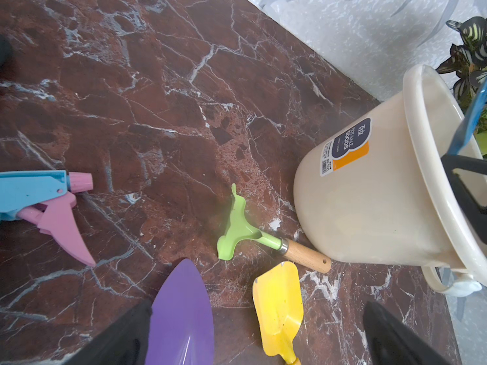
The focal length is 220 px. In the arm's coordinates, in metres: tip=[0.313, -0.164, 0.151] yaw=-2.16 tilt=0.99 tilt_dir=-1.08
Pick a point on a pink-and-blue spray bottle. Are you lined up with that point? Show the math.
Pink-and-blue spray bottle: at (4, 196)
Going straight down, the gripper lands at: (171, 296)
Error right in the picture: about -0.117 m
Error up in the picture: about 0.061 m
Picture right, in the arm's axes = (cos(yaw), sin(yaw)) = (cos(-2.16), sin(-2.16)) = (-0.556, -0.831)
Picture up, in the arm's axes = (-sin(yaw), cos(yaw)) = (0.831, -0.556)
Move = error right * picture right + error up * picture up = -0.117 * (-0.556, -0.831) + 0.061 * (0.831, -0.556) = (0.116, 0.063) m
New position = tip + move = (0.313, -0.164) + (0.116, 0.063) = (0.429, -0.101) m
Length of the move = sqrt(0.116^2 + 0.063^2) = 0.132 m
Lined up (within 0.02 m)? 0.132 >= 0.02, so no
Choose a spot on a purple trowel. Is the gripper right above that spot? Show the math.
Purple trowel: at (181, 342)
Going straight down, the gripper lands at: (171, 296)
Error right in the picture: about 0.010 m
Error up in the picture: about -0.032 m
Picture right, in the arm's axes = (cos(yaw), sin(yaw)) = (cos(-2.16), sin(-2.16)) = (-0.556, -0.831)
Picture up, in the arm's axes = (-sin(yaw), cos(yaw)) = (0.831, -0.556)
Move = error right * picture right + error up * picture up = 0.010 * (-0.556, -0.831) + (-0.032) * (0.831, -0.556) = (-0.032, 0.009) m
New position = tip + move = (0.313, -0.164) + (-0.032, 0.009) = (0.281, -0.155) m
Length of the move = sqrt((-0.032)^2 + 0.009^2) = 0.033 m
Lined up (within 0.02 m)? 0.033 >= 0.02, so no
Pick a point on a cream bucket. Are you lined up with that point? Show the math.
Cream bucket: at (378, 208)
Going straight down, the gripper lands at: (171, 296)
Error right in the picture: about 0.153 m
Error up in the picture: about 0.071 m
Picture right, in the arm's axes = (cos(yaw), sin(yaw)) = (cos(-2.16), sin(-2.16)) = (-0.556, -0.831)
Picture up, in the arm's axes = (-sin(yaw), cos(yaw)) = (0.831, -0.556)
Move = error right * picture right + error up * picture up = 0.153 * (-0.556, -0.831) + 0.071 * (0.831, -0.556) = (-0.026, -0.167) m
New position = tip + move = (0.313, -0.164) + (-0.026, -0.167) = (0.287, -0.331) m
Length of the move = sqrt((-0.026)^2 + (-0.167)^2) = 0.169 m
Lined up (within 0.02 m)? 0.169 >= 0.02, so no
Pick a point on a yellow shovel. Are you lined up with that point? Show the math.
Yellow shovel: at (277, 297)
Going straight down, the gripper lands at: (171, 296)
Error right in the picture: about 0.123 m
Error up in the picture: about -0.007 m
Picture right, in the arm's axes = (cos(yaw), sin(yaw)) = (cos(-2.16), sin(-2.16)) = (-0.556, -0.831)
Picture up, in the arm's axes = (-sin(yaw), cos(yaw)) = (0.831, -0.556)
Move = error right * picture right + error up * picture up = 0.123 * (-0.556, -0.831) + (-0.007) * (0.831, -0.556) = (-0.074, -0.098) m
New position = tip + move = (0.313, -0.164) + (-0.074, -0.098) = (0.239, -0.262) m
Length of the move = sqrt((-0.074)^2 + (-0.098)^2) = 0.123 m
Lined up (within 0.02 m)? 0.123 >= 0.02, so no
